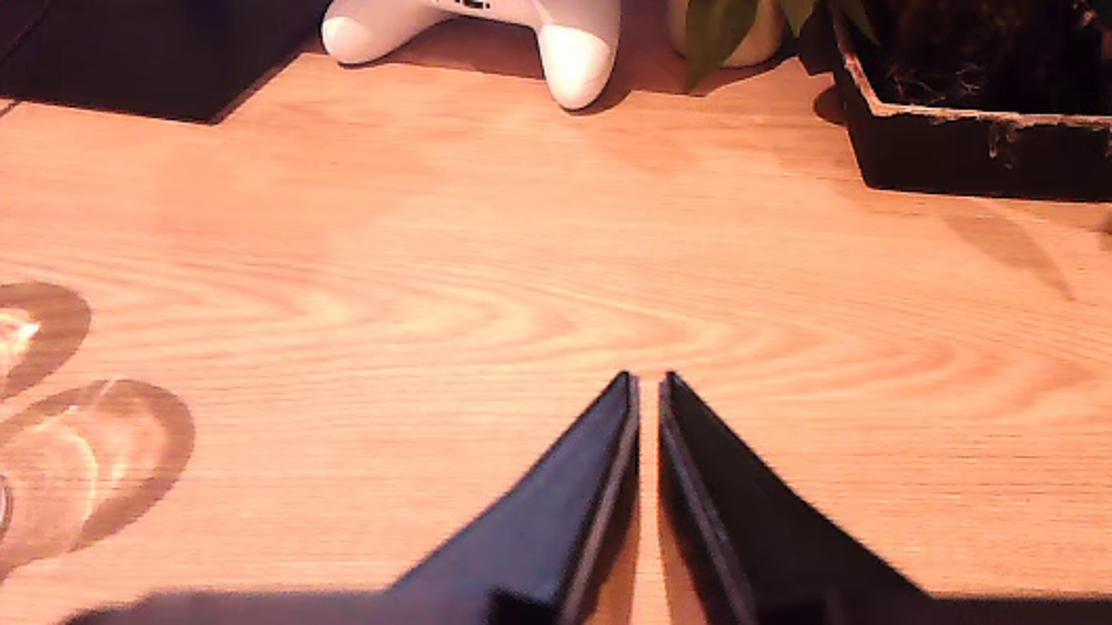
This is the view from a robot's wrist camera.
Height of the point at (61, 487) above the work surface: 0.00 m
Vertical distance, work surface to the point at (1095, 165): 0.02 m
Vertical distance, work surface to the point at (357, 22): 0.02 m
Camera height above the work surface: 0.23 m
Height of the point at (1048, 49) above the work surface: 0.03 m
